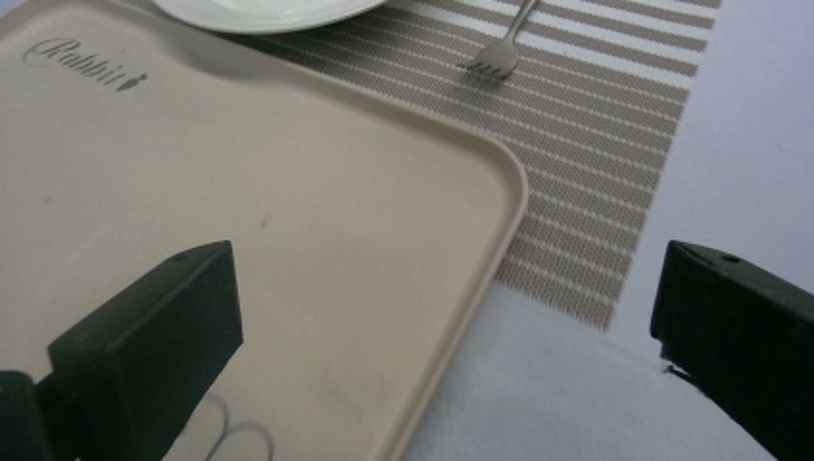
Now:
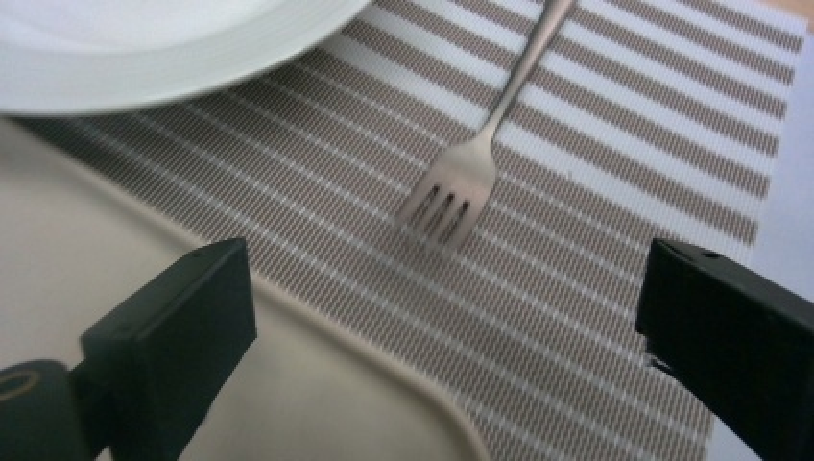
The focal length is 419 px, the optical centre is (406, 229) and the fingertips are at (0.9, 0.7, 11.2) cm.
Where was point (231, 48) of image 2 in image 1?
out of view
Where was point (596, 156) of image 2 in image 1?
[582, 43]
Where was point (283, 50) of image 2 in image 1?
out of view
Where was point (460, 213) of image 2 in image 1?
[496, 76]
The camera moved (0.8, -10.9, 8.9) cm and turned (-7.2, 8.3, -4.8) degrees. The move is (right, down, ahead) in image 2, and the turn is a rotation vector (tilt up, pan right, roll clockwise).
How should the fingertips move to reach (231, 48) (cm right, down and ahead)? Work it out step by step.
Match in image 1: out of view, so can't triangulate
Estimated depth: about 12.5 cm
Right of the camera = (x - centre x) * depth / focal length = (231 - 406) * 12.5 / 419 = -5.2 cm
Down from the camera = (y - centre y) * depth / focal length = (48 - 229) * 12.5 / 419 = -5.4 cm
Offset = (right, down, depth) - fingertips = (-5.2, -5.4, 12.5) - (0.9, 0.7, 11.2) = (-6.1, -6.1, 1.3) cm
Between the fingers? no
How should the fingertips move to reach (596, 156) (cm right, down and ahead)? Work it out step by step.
Match in image 1: (582, 43)
Lens distortion: small
Corrected for the turn = (582, 43) rotated by (7.2, -8.3, 4.8) degrees = (540, 1)
Disparity in y = 1 - 156 = -155 px
Pixels from centre = 1 - 229 = -228 px
Depth = (focal length * move down - pixels from centre * move ahead) / disparity = (419 * (-10.9) - (-228) * 8.9) / (-155) = (-4567.1 - (-2029.2)) / (-155) = -2537.9 / (-155) = 16.4 cm
Right of the camera = (x - centre x) * depth / focal length = (596 - 406) * 16.4 / 419 = 7.4 cm
Down from the camera = (y - centre y) * depth / focal length = (156 - 229) * 16.4 / 419 = -2.9 cm
Offset = (right, down, depth) - fingertips = (7.4, -2.9, 16.4) - (0.9, 0.7, 11.2) = (6.5, -3.6, 5.2) cm
Between the fingers? no
